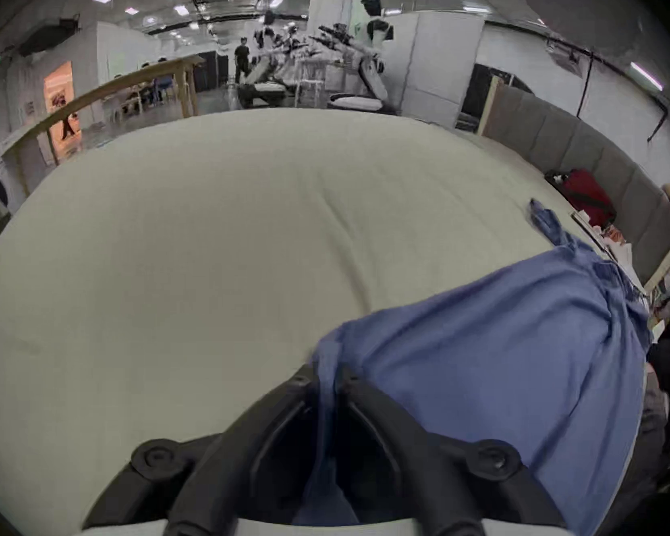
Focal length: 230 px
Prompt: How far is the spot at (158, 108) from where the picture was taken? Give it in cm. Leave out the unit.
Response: 343.7

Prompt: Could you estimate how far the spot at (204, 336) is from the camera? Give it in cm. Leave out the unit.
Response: 12.0

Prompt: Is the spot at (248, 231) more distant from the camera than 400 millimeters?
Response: no

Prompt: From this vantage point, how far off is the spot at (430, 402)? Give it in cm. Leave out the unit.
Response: 11.6

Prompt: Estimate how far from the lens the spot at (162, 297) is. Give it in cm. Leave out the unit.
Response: 13.1

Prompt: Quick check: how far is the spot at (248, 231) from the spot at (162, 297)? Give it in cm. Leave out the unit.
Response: 9.0

